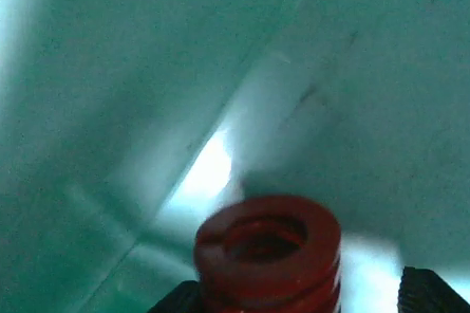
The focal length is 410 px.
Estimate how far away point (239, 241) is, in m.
0.09
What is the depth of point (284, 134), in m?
0.08
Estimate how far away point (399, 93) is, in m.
0.08
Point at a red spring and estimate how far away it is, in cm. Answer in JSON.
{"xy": [267, 251], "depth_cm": 8.9}
